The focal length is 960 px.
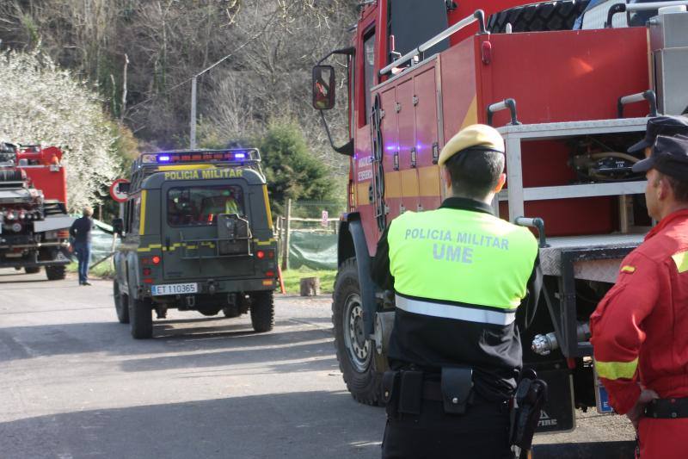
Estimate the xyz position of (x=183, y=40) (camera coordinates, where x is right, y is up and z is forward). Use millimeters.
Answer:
(-7725, 9112, 46250)

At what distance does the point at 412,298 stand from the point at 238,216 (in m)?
9.71

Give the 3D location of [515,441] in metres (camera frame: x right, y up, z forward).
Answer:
(0.56, -0.69, 3.11)

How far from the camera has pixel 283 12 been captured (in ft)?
38.7

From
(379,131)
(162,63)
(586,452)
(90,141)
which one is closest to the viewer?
(586,452)

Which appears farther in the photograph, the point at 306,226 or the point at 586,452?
the point at 306,226

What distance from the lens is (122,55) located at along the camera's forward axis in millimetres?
53250

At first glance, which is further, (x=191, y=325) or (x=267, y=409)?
(x=191, y=325)

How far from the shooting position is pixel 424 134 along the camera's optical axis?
20.1ft

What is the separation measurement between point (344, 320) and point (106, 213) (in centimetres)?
3387

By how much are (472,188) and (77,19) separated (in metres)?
50.4

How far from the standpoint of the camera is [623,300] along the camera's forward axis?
2900 millimetres

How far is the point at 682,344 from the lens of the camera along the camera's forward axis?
115 inches

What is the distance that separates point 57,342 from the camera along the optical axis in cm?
1240

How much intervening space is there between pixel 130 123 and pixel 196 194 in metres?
41.9

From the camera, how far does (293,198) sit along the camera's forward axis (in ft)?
105

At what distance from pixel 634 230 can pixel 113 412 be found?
4.58m

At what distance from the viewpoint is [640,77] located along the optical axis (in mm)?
5488

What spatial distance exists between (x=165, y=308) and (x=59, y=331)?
1.77m

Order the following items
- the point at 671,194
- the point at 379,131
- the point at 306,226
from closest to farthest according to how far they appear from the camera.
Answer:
the point at 671,194
the point at 379,131
the point at 306,226

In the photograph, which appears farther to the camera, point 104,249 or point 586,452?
point 104,249

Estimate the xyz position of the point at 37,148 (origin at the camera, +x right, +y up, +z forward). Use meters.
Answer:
(-8.78, 2.31, 27.50)

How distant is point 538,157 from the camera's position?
5.45 metres
